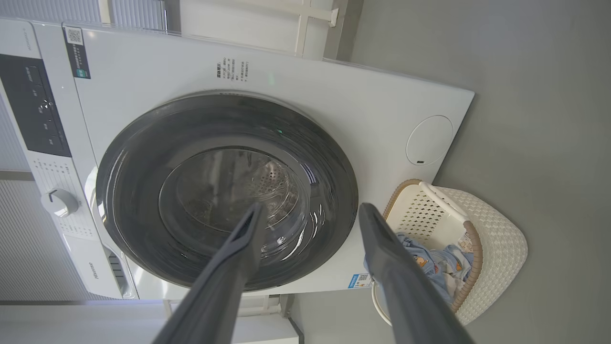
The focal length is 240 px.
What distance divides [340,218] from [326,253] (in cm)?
11.0

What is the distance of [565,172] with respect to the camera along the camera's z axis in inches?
12.68

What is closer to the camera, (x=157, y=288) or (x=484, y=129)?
(x=484, y=129)

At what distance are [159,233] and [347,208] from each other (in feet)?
1.231

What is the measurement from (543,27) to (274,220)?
0.610 meters

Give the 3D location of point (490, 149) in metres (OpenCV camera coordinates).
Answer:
(0.352, -0.041, 0.438)

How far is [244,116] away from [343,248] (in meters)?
0.407

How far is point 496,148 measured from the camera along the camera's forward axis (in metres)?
0.428

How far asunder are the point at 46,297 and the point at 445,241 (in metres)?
2.491

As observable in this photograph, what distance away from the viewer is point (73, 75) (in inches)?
12.45

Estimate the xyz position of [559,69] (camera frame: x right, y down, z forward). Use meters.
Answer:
(0.384, -0.153, 0.333)

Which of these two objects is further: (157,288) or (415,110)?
(157,288)

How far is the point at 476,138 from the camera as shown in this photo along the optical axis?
0.468 metres

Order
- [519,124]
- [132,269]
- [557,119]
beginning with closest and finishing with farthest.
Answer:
[557,119] → [519,124] → [132,269]

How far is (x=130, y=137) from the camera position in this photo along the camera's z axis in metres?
0.332

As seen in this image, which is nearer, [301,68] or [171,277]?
[301,68]

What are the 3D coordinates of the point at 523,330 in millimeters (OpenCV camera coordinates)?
(352, 257, 357)

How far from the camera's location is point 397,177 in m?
0.513

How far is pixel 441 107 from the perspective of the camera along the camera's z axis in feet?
1.488

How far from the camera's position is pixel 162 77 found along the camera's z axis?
338 millimetres

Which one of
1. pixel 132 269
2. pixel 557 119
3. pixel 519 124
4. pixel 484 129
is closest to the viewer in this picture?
pixel 557 119

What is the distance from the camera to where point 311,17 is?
3.507ft

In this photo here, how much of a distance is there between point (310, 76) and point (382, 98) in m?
0.139
